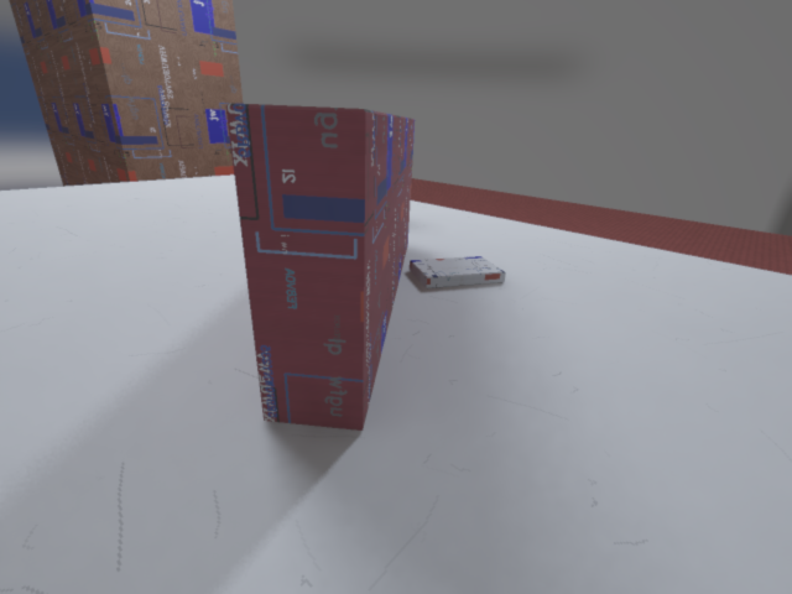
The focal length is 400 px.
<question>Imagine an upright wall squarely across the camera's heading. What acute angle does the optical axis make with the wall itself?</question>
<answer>66°</answer>
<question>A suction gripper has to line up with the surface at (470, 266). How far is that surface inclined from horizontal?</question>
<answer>0°</answer>
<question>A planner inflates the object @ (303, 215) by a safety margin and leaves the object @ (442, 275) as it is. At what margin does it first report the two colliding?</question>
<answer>5mm</answer>
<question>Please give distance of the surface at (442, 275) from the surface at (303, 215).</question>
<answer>168mm</answer>
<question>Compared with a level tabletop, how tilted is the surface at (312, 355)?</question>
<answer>90°</answer>
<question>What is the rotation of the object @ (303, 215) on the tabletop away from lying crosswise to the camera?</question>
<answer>84°</answer>
